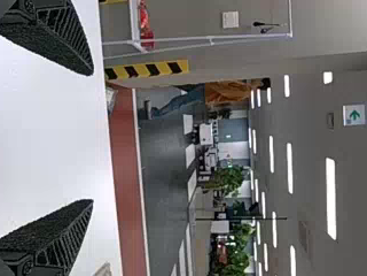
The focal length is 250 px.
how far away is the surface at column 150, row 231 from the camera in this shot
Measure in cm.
about 355 cm
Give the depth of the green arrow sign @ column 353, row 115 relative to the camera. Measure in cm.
about 270 cm
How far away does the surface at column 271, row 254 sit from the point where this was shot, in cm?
about 852 cm
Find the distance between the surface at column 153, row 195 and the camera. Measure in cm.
about 379 cm
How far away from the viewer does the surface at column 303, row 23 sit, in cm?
about 186 cm
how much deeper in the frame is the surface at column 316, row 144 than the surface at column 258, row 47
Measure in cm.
about 247 cm
